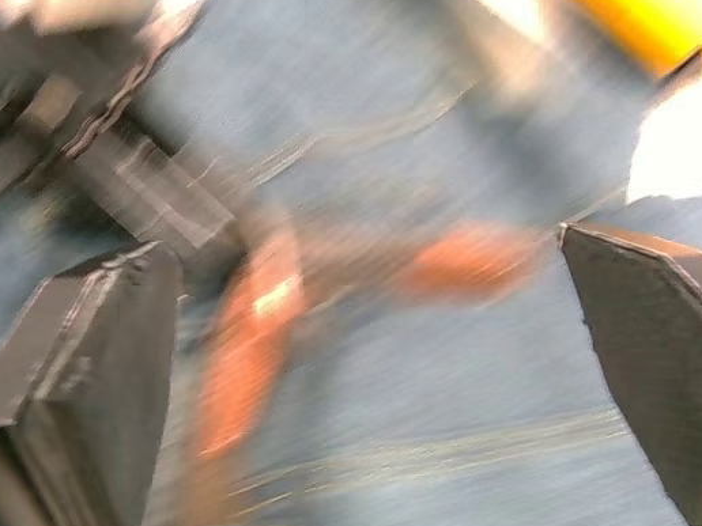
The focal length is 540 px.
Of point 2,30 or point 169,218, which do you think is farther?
point 169,218

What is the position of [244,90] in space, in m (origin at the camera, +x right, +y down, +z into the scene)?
(-0.053, -0.087, 0.267)

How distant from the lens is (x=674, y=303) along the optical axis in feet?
0.24

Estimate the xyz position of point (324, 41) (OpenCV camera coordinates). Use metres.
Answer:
(-0.015, -0.129, 0.310)

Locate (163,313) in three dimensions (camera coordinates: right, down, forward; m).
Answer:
(-0.031, 0.008, 0.089)

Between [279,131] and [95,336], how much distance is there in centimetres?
20.7

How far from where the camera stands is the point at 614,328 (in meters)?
0.09

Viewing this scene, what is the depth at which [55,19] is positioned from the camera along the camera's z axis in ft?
0.40

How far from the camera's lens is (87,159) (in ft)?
0.48

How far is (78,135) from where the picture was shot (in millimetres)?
139

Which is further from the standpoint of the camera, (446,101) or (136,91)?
(446,101)

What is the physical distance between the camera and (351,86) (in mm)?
295

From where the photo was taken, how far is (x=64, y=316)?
6.5cm

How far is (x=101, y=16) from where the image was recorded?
128 millimetres

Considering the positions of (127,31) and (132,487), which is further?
(127,31)

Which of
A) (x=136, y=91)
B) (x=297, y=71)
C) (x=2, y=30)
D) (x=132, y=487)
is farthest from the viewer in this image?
(x=297, y=71)

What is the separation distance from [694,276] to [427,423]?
0.14 metres

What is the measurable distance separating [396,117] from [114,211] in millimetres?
179

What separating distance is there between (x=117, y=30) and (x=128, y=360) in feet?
0.32

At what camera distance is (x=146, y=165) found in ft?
0.51

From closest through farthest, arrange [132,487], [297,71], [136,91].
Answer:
[132,487] → [136,91] → [297,71]

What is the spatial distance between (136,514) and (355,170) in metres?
0.20

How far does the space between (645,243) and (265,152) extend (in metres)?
0.19
